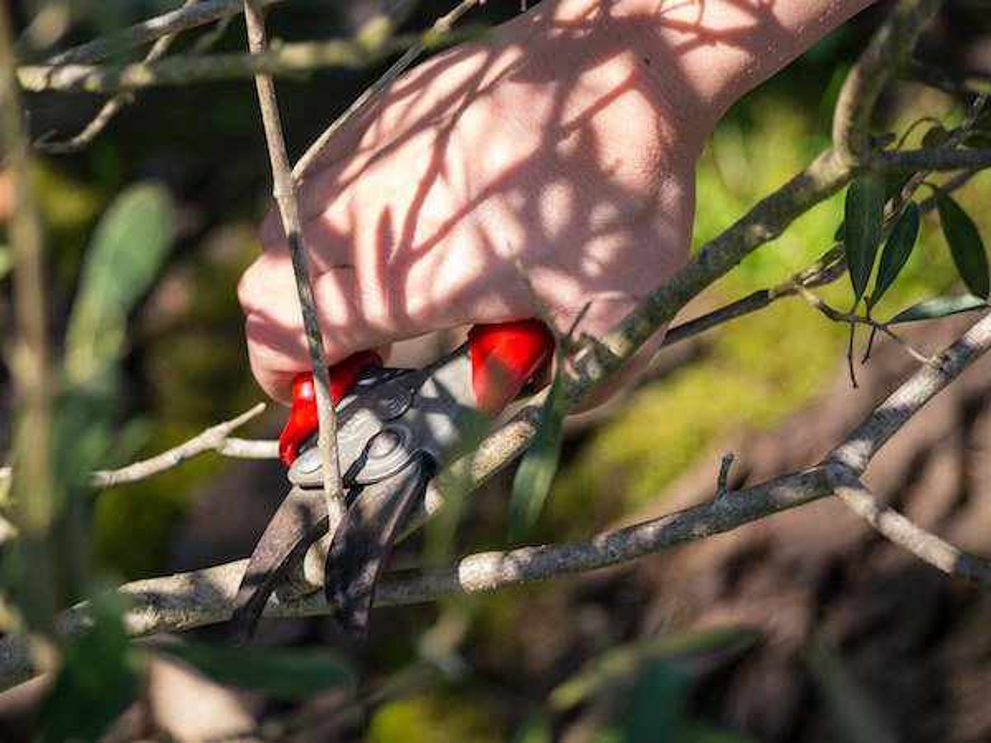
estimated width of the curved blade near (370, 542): 0.6 in
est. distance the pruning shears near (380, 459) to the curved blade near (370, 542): 1.4 in
